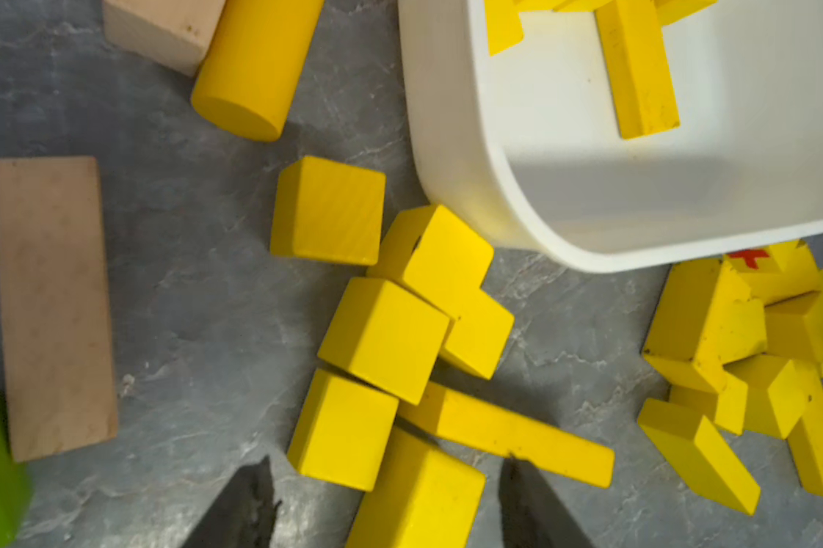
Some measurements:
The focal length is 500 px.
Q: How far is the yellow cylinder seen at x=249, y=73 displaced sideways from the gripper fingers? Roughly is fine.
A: 0.04 m left
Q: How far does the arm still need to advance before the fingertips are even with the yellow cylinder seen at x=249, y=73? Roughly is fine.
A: roughly 0.09 m
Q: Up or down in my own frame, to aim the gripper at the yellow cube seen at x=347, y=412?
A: down
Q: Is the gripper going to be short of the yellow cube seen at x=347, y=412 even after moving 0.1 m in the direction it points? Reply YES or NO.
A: NO
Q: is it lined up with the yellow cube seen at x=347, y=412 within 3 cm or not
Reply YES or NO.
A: NO
